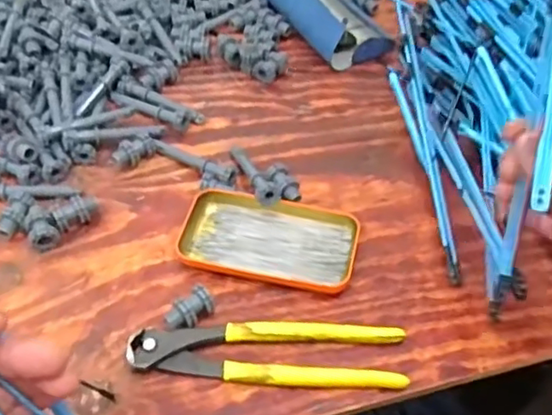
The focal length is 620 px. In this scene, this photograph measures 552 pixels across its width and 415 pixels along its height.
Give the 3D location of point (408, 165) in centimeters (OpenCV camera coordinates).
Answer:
(12.9, -4.0, 60.3)

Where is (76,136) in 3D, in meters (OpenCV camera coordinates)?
(-0.188, -0.067, 0.602)

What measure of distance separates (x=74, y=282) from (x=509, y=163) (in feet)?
1.157

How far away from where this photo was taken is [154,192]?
1.930ft

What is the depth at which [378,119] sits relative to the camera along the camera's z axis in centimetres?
64.8

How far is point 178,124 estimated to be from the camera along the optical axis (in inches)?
24.79

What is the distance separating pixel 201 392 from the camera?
45.6 centimetres

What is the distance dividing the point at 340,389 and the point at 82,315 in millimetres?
211

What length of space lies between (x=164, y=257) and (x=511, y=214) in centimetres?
28.2

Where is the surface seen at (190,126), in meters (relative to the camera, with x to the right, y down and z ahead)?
(-0.086, -0.082, 0.640)

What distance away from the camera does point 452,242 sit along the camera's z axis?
1.736 ft

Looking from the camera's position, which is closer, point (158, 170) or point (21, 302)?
point (21, 302)

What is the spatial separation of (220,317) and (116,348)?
0.269 ft

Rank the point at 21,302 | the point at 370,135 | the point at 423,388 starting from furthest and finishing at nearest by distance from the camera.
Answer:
the point at 370,135, the point at 21,302, the point at 423,388

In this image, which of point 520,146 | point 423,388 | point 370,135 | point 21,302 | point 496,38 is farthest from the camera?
point 370,135

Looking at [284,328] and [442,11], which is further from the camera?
[442,11]

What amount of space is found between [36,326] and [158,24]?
37.2cm

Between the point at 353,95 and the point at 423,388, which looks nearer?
the point at 423,388

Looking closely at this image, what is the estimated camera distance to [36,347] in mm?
318

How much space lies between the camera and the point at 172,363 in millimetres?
465

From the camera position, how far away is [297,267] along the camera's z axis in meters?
0.522

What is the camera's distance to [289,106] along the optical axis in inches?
25.88

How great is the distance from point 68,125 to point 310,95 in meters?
0.247
